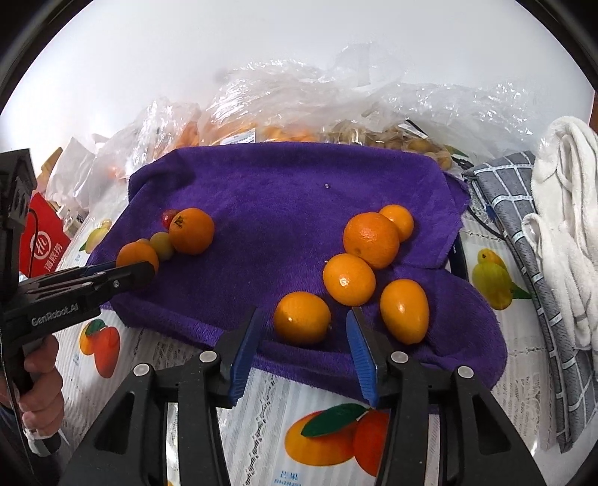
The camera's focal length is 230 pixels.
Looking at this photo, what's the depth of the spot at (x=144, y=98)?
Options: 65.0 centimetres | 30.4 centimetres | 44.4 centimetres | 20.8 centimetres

30.4 centimetres

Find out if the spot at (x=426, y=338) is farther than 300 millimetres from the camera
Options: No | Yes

No

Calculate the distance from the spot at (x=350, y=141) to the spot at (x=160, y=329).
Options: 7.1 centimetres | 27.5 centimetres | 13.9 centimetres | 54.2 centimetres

27.5 centimetres

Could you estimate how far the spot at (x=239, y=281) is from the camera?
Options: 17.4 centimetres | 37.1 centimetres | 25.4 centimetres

17.4 centimetres

